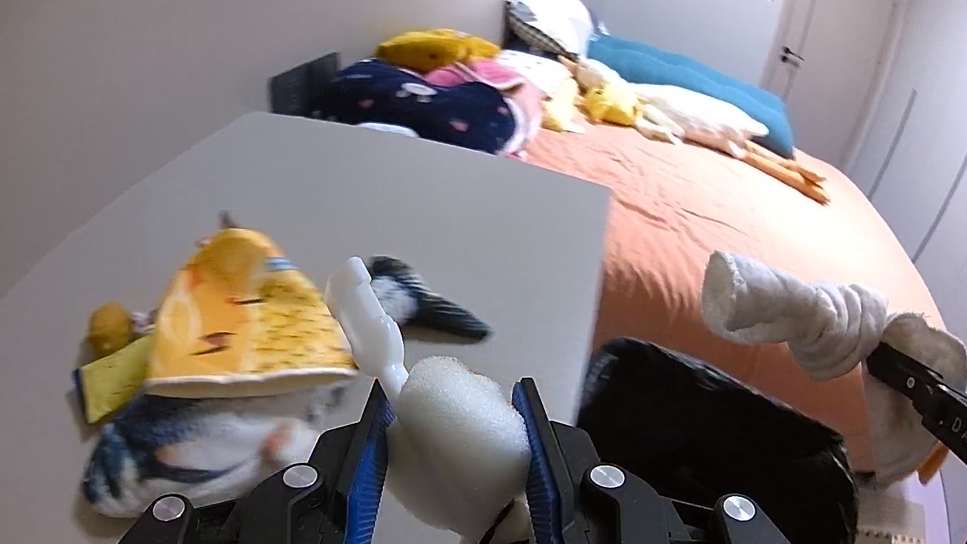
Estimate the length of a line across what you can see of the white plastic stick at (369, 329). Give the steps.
Actual size ≈ 1.5 cm
Edge pixels: (348, 340), (392, 319)
Size in the image = sqrt((392 - 348)^2 + (340 - 319)^2) = 49 px
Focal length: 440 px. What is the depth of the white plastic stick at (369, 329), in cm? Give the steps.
Depth = focal length * actual size / size in the image = 440 * 1.5 / 49 = 13.5 cm
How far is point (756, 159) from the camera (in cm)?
130.3
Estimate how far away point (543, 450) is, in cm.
9.0
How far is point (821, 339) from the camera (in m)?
0.159
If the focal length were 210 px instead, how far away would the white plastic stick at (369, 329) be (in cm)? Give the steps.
Depth = focal length * actual size / size in the image = 210 * 1.5 / 49 = 6.4 cm
